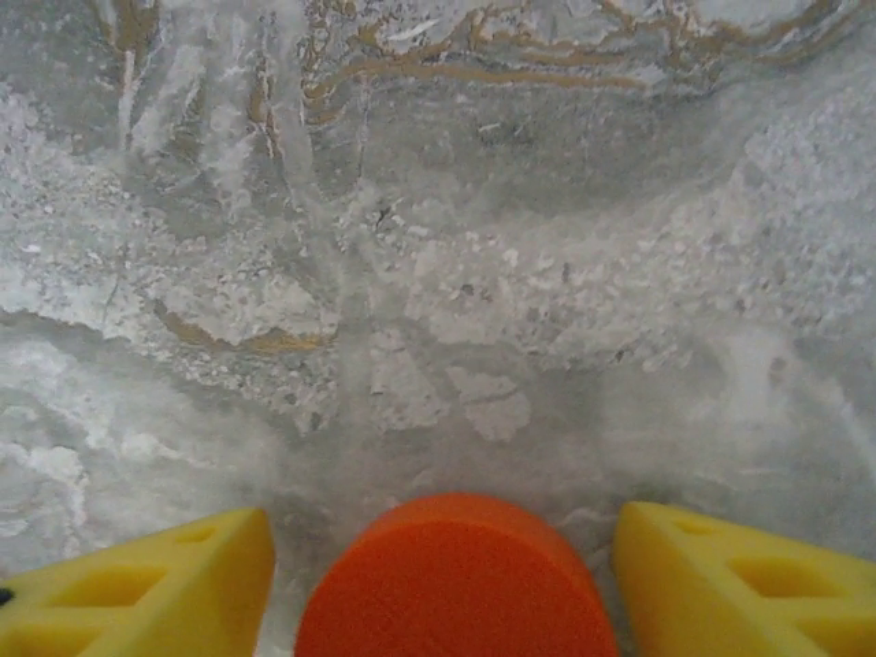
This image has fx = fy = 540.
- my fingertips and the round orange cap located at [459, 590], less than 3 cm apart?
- yes
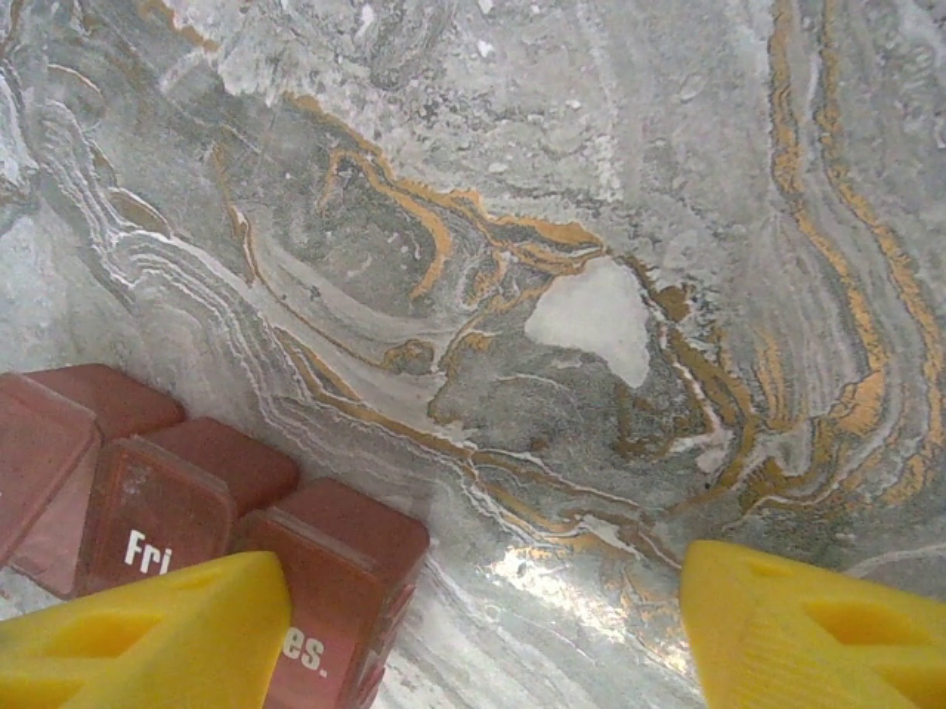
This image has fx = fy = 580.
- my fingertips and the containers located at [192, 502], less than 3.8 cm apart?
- no
